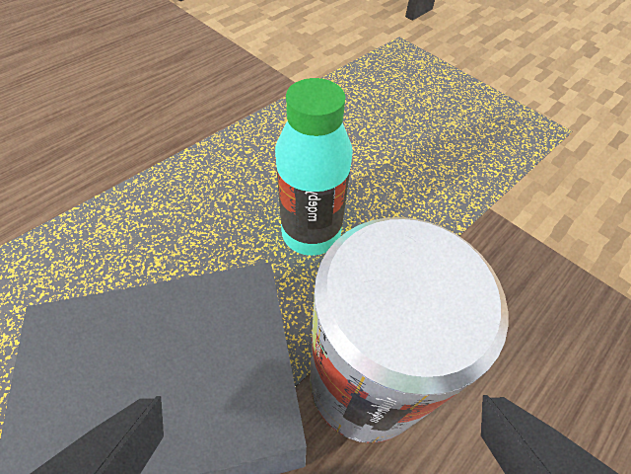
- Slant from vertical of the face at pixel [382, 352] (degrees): 90°
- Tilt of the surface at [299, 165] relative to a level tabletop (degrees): 68°
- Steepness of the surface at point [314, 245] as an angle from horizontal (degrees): 89°
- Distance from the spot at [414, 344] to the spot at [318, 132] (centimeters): 11.9 centimeters
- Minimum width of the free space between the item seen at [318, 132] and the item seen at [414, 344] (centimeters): 5.9 centimeters
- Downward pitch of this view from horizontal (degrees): 56°
